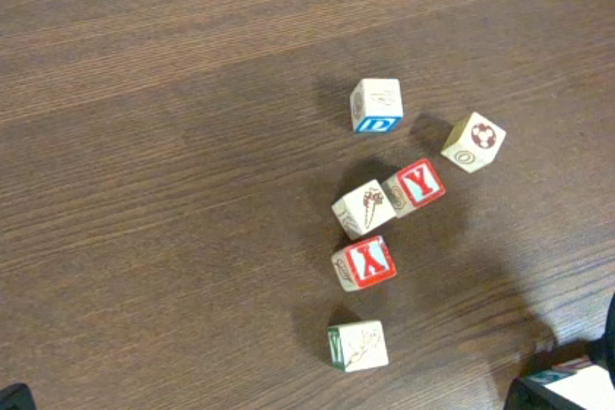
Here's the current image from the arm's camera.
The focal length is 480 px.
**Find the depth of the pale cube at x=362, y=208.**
The pale cube at x=362, y=208 sits about 33.8 centimeters away.

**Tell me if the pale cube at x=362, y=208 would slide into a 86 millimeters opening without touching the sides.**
yes

